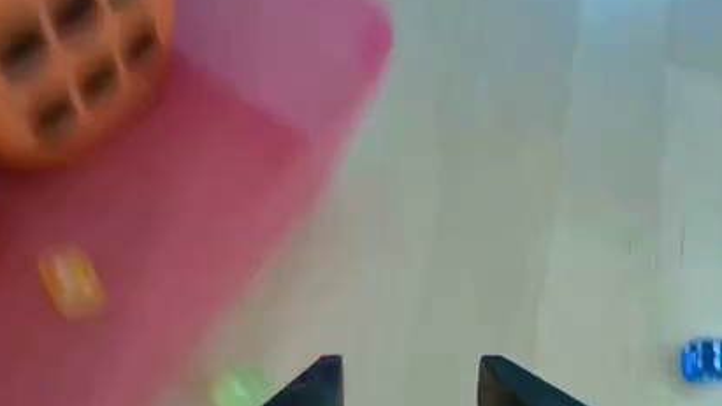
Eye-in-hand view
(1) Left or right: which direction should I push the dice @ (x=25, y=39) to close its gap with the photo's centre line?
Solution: Right.
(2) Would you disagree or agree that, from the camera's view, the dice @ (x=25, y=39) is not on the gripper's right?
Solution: Agree.
